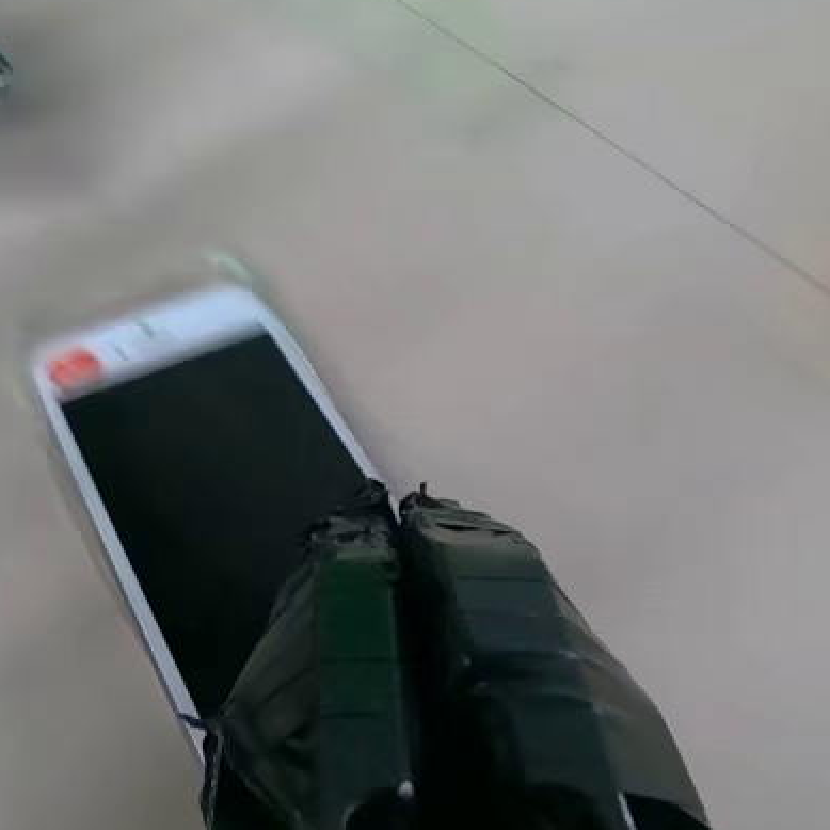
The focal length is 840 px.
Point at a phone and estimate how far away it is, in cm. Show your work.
Position in the image: (141, 378)
Opposite edges: (100, 543), (344, 424)
Apparent span = sqrt((344 - 100)^2 + (543 - 424)^2) = 271 px
Physical span ≈ 5.7 cm
Distance from the camera = focal length * physical span / apparent span = 840 * 5.7 / 271 = 17.7 cm
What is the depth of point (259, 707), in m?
0.064
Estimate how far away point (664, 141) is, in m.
0.240
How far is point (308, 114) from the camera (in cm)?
24.2
